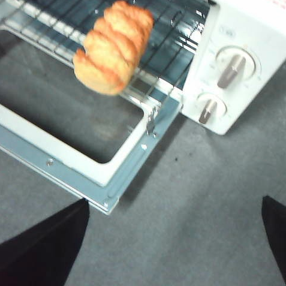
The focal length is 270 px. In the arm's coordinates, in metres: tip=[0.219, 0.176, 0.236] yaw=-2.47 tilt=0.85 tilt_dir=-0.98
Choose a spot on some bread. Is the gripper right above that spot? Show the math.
Bread: pixel (114, 47)
Going straight down, the gripper lands at: (156, 251)
Offset right in the picture ≈ -0.055 m
Offset up in the picture ≈ 0.177 m
Picture right, in the arm's axes = (cos(yaw), sin(yaw)) = (cos(-2.47), sin(-2.47)) = (-0.783, -0.622)
Picture up, in the arm's axes = (-sin(yaw), cos(yaw)) = (0.622, -0.783)
Move = offset right * picture right + offset up * picture up = -0.055 * (-0.783, -0.622) + 0.177 * (0.622, -0.783) = (0.153, -0.104) m
Goal = tip + move = (0.219, 0.176) + (0.153, -0.104) = (0.372, 0.072) m
Distance to move = sqrt(0.153^2 + (-0.104)^2) = 0.185 m
Lined up (within 0.02 m)? 0.185 >= 0.02, so no
